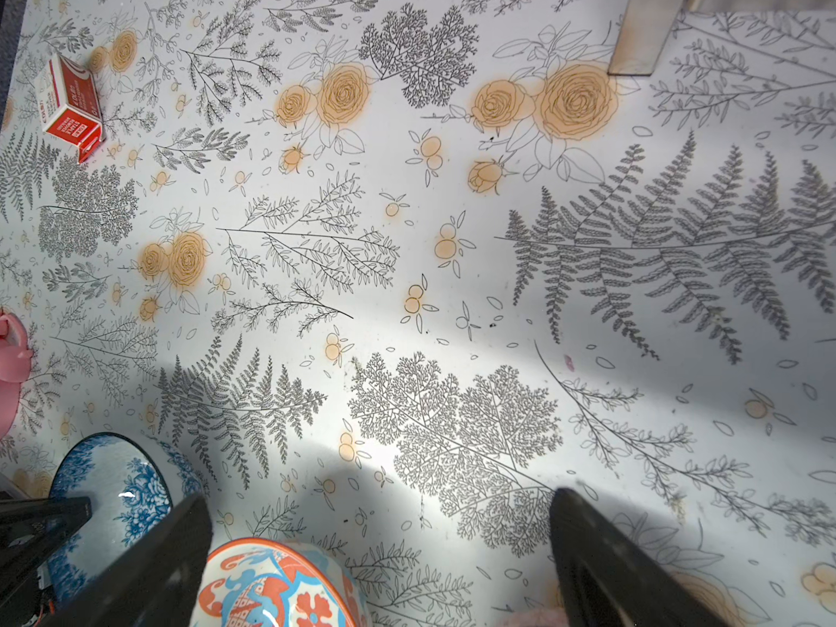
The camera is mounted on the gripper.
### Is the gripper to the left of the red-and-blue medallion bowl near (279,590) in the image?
no

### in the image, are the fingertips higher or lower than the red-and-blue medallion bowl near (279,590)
higher

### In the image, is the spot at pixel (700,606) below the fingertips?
yes

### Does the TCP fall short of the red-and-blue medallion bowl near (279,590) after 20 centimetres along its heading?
no

